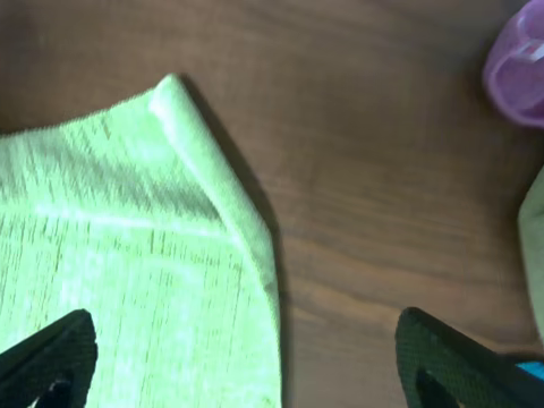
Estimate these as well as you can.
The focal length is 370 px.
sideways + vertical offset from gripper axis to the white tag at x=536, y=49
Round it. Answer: 0.20 m right; 0.06 m up.
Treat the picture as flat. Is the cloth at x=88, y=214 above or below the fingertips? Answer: Above.
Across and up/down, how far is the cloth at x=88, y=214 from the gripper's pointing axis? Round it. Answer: 0.10 m left; 0.04 m down.
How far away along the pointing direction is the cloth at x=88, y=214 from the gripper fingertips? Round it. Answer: Roughly 0.15 m.
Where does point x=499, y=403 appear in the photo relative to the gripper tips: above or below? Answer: Below.
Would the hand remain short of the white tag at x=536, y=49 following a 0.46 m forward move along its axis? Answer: No.
